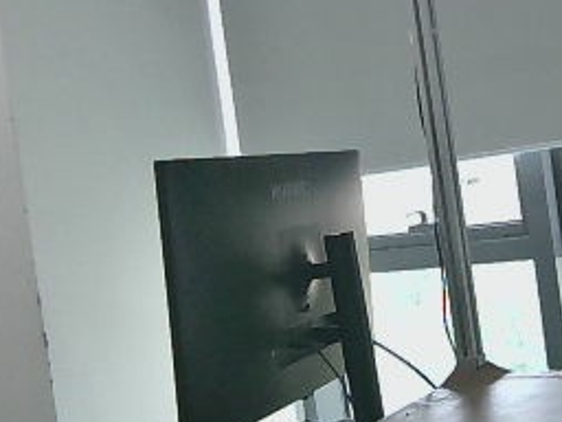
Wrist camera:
How far away from the viewer does the spot at (174, 174) sit?
Somewhere near 1.14 m.
the depth at the spot at (71, 315)?
Close to 2.56 m.
Given the spot at (369, 332) and the spot at (176, 293), return the one farther from the camera.
Probably the spot at (369, 332).
Taking depth into account, what's the distance between the spot at (369, 332) and the spot at (174, 174)?
Approximately 0.36 m.
depth from camera for the spot at (170, 275)
That's 1.13 m.
